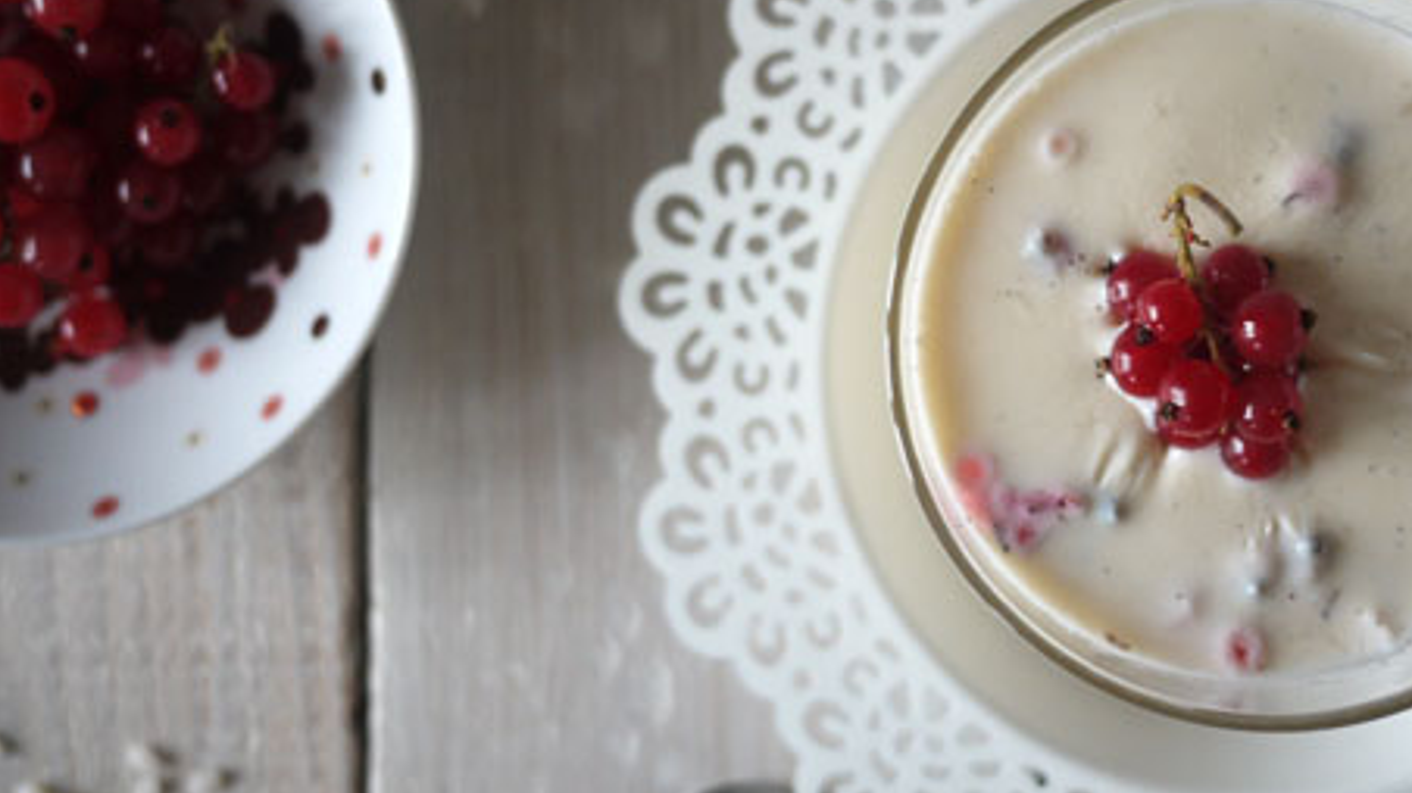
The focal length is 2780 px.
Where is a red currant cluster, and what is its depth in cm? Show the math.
Position in the image: (1210, 348)
Edges: (1154, 251), (1279, 469)
Size in pixels = sqrt((1279 - 1154)**2 + (469 - 251)**2) = 251 px
Real size ~ 3.1 cm
Depth = focal length * real size / size in pixels = 2780 * 3.1 / 251 = 34.3 cm
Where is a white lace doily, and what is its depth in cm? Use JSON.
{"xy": [829, 135], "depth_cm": 37.7}
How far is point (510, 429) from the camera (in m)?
0.413
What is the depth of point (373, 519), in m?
0.416
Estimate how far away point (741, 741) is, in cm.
41.2
